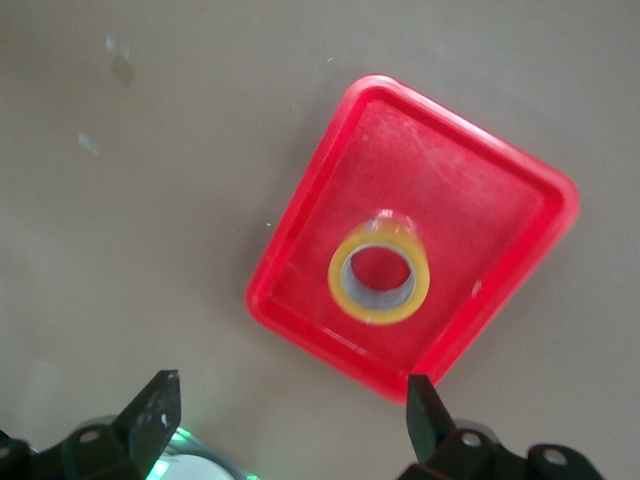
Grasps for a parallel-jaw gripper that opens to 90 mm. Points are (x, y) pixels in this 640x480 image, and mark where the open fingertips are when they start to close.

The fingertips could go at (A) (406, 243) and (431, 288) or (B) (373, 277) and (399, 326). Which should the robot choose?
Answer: B

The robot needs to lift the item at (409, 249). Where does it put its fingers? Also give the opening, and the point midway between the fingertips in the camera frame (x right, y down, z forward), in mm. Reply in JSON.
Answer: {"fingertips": [[400, 273], [436, 281]], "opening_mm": 42, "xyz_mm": [113, 42, 455]}

